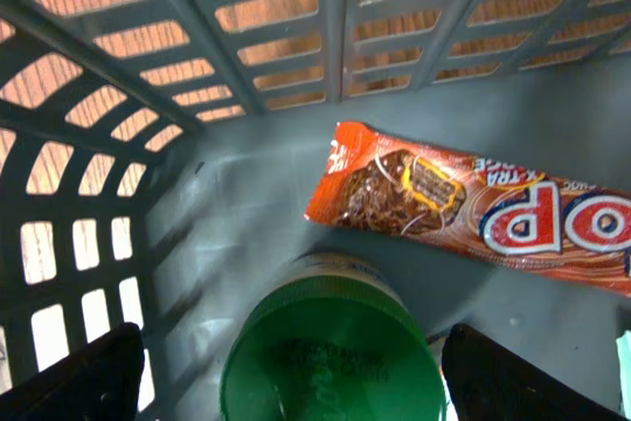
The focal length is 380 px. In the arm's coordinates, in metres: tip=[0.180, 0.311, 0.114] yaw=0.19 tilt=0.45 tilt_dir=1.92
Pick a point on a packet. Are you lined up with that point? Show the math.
Packet: at (556, 227)
Going straight down, the gripper lands at: (286, 345)
Offset right in the picture ≈ 0.110 m
Offset up in the picture ≈ 0.027 m
Picture right, in the arm's axes = (cos(yaw), sin(yaw)) = (cos(0.19), sin(0.19)) = (0.982, 0.189)
Picture up, in the arm's axes = (-sin(yaw), cos(yaw)) = (-0.189, 0.982)
Move = offset right * picture right + offset up * picture up = 0.110 * (0.982, 0.189) + 0.027 * (-0.189, 0.982) = (0.103, 0.047) m
Target = tip + move = (0.180, 0.311) + (0.103, 0.047) = (0.283, 0.358) m
Distance to move = sqrt(0.103^2 + 0.047^2) = 0.113 m
Lined up (within 0.02 m)? 0.113 >= 0.02, so no
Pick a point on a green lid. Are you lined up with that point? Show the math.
Green lid: at (330, 360)
Going straight down, the gripper lands at: (286, 345)
Offset right in the picture ≈ 0.011 m
Offset up in the picture ≈ -0.001 m
Picture right, in the arm's axes = (cos(yaw), sin(yaw)) = (cos(0.19), sin(0.19)) = (0.982, 0.189)
Picture up, in the arm's axes = (-sin(yaw), cos(yaw)) = (-0.189, 0.982)
Move = offset right * picture right + offset up * picture up = 0.011 * (0.982, 0.189) + (-0.001) * (-0.189, 0.982) = (0.011, 0.001) m
Target = tip + move = (0.180, 0.311) + (0.011, 0.001) = (0.191, 0.312) m
Distance to move = sqrt(0.011^2 + 0.001^2) = 0.011 m
Lined up (within 0.02 m)? 0.011 < 0.02, so yes
